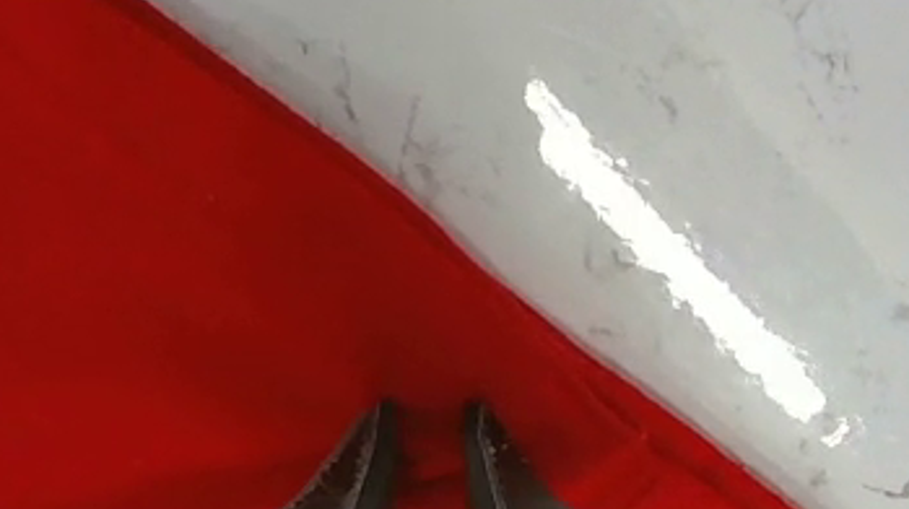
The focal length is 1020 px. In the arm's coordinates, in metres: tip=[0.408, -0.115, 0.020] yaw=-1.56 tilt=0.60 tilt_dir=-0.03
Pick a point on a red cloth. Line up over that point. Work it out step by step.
Red cloth: at (3, 305)
Where the gripper would land: (426, 429)
Offset right in the picture ≈ -0.060 m
Offset up in the picture ≈ 0.021 m
Picture right, in the arm's axes = (cos(yaw), sin(yaw)) = (cos(-1.56), sin(-1.56)) = (0.011, -1.000)
Picture up, in the arm's axes = (-sin(yaw), cos(yaw)) = (1.000, 0.011)
Move = offset right × picture right + offset up × picture up = -0.060 × (0.011, -1.000) + 0.021 × (1.000, 0.011) = (0.020, 0.060) m
Goal = tip + move = (0.408, -0.115) + (0.020, 0.060) = (0.428, -0.055) m
Length of the move = √(0.020² + 0.060²) = 0.063 m
Lined up already (within 0.02 m)? 0.063 ≥ 0.02, so no
